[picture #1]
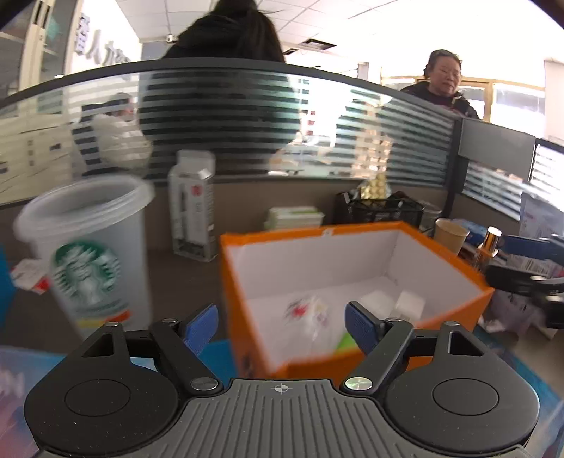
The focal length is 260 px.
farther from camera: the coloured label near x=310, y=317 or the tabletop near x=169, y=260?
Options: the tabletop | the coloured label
the tabletop
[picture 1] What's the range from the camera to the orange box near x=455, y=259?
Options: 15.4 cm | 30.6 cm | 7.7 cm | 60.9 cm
30.6 cm
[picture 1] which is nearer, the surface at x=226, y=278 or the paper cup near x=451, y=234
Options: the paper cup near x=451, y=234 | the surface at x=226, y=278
the surface at x=226, y=278
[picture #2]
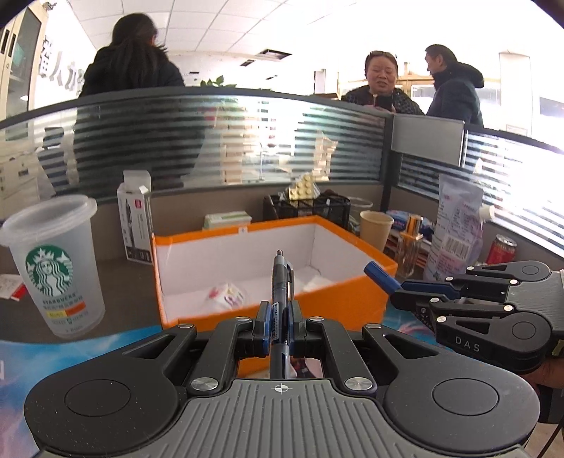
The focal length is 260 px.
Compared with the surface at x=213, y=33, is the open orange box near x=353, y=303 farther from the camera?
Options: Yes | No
No
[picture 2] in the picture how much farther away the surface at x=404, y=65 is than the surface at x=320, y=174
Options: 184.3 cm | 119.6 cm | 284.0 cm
284.0 cm
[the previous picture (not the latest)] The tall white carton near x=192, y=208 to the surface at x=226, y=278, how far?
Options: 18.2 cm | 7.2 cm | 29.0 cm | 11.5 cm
18.2 cm
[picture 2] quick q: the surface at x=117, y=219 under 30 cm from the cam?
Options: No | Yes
No
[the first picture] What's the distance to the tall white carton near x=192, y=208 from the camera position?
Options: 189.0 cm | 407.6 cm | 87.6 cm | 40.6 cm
40.6 cm
